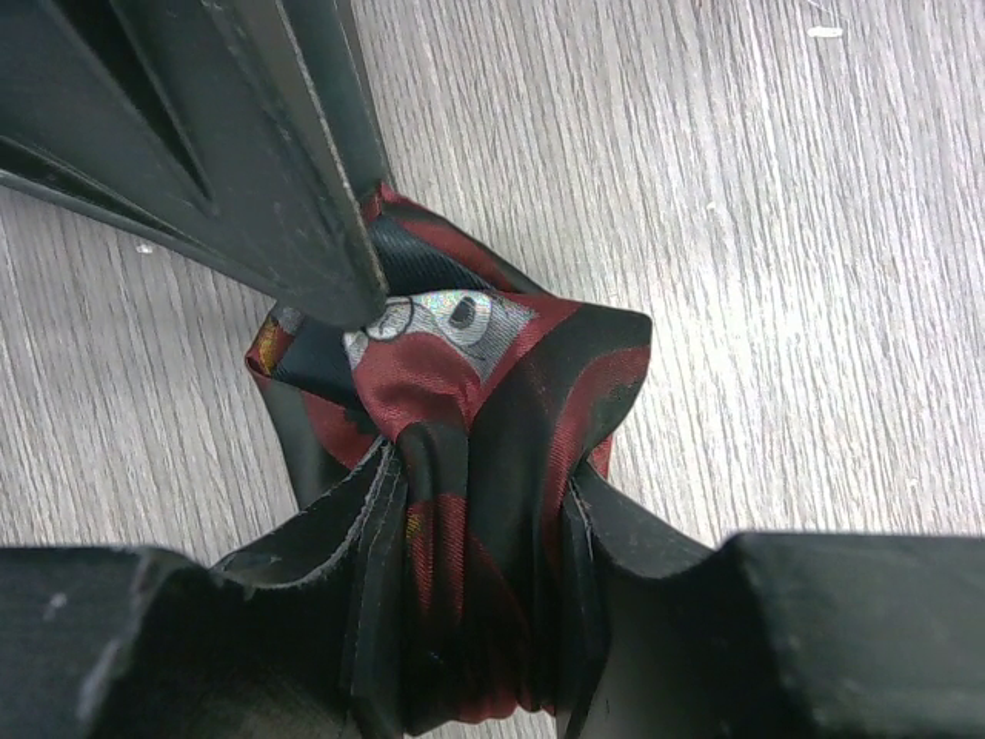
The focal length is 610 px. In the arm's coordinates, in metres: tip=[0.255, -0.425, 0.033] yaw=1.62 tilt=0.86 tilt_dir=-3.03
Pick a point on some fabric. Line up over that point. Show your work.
Fabric: at (497, 384)
Where the gripper would land: (480, 446)
Error right in the picture ~ 0.007 m
Error up in the picture ~ 0.017 m
Picture right, in the arm's axes = (cos(yaw), sin(yaw)) = (cos(1.62), sin(1.62)) = (-0.049, 0.999)
Picture up, in the arm's axes = (-sin(yaw), cos(yaw)) = (-0.999, -0.049)
Move = error right * picture right + error up * picture up = 0.007 * (-0.049, 0.999) + 0.017 * (-0.999, -0.049) = (-0.017, 0.006) m
Target = tip + move = (0.255, -0.425) + (-0.017, 0.006) = (0.238, -0.419) m
Distance to move = sqrt((-0.017)**2 + 0.006**2) = 0.018 m
Already lined up (within 0.02 m)? 0.018 < 0.02, so yes
